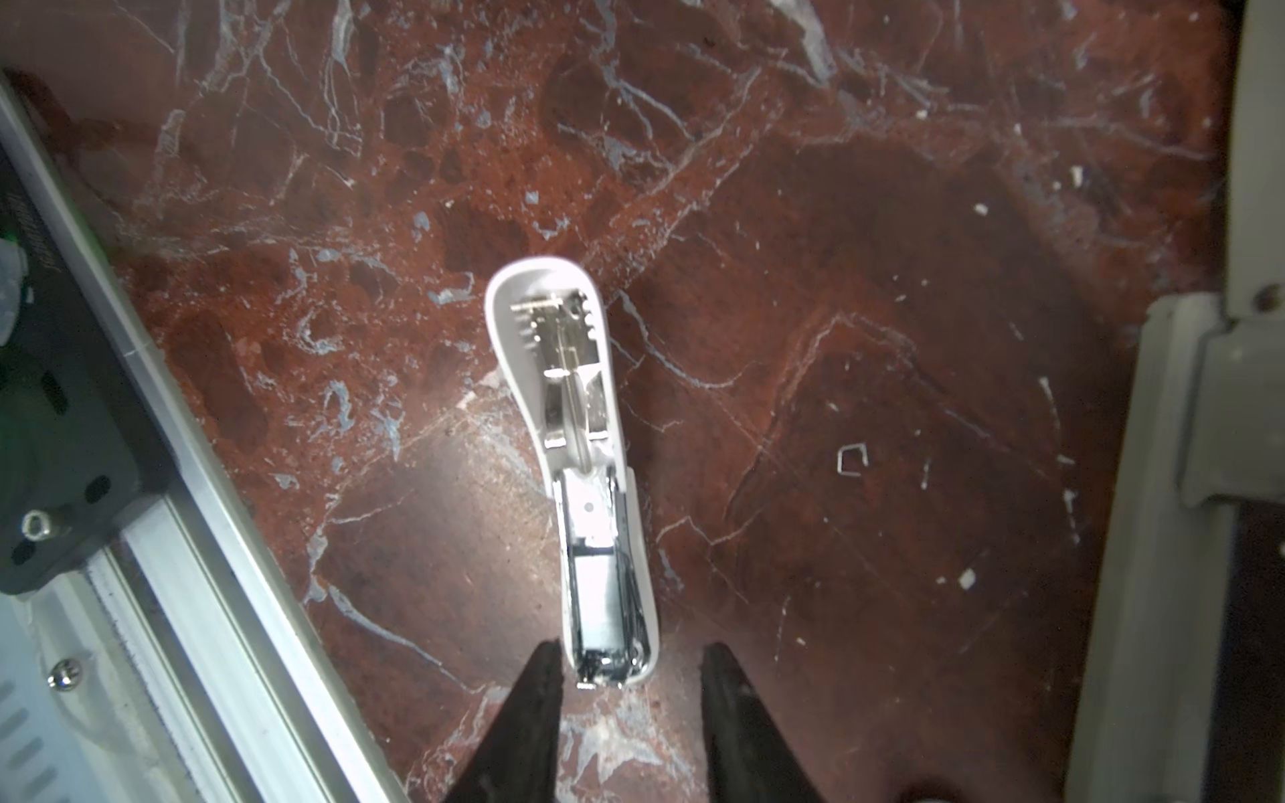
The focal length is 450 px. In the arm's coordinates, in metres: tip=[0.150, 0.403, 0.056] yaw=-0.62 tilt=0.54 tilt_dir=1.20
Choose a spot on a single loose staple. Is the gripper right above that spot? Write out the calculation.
Single loose staple: at (849, 462)
Going straight down, the gripper lands at: (639, 598)
Gap right in the picture ≈ 0.060 m
Gap up in the picture ≈ 0.036 m
Picture right, in the arm's axes = (cos(yaw), sin(yaw)) = (cos(-0.62), sin(-0.62)) = (0.814, -0.581)
Picture up, in the arm's axes = (-sin(yaw), cos(yaw)) = (0.581, 0.814)
Move = gap right · picture right + gap up · picture up = 0.060 · (0.814, -0.581) + 0.036 · (0.581, 0.814) = (0.070, -0.006) m
Goal = tip + move = (0.150, 0.403) + (0.070, -0.006) = (0.220, 0.397) m
Distance to move = √(0.070² + (-0.006)²) = 0.070 m
Lined up (within 0.02 m)? 0.070 ≥ 0.02, so no
